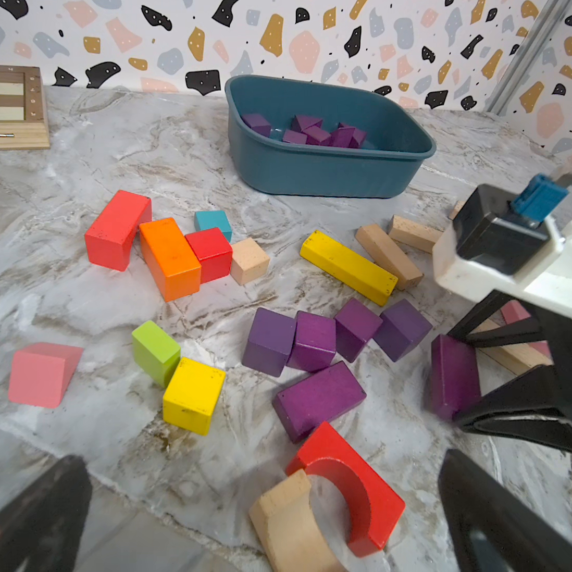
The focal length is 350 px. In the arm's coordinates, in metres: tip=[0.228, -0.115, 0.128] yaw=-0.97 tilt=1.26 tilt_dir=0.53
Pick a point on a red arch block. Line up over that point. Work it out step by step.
Red arch block: pixel (327, 458)
Going straight down, the gripper lands at: (214, 552)
Error right in the image ≈ 0.056 m
Error up in the image ≈ 0.038 m
Image right, in the arm's axes = (cos(yaw), sin(yaw)) = (cos(-0.97), sin(-0.97)) = (0.565, -0.825)
Image up, in the arm's axes = (-sin(yaw), cos(yaw)) = (0.825, 0.565)
Move = error right × image right + error up × image up = 0.056 × (0.565, -0.825) + 0.038 × (0.825, 0.565) = (0.063, -0.025) m
New position = tip + move = (0.228, -0.115) + (0.063, -0.025) = (0.291, -0.140) m
Length of the move = √(0.063² + (-0.025)²) = 0.068 m
Lined up before the move (within 0.02 m)? 0.068 ≥ 0.02, so no
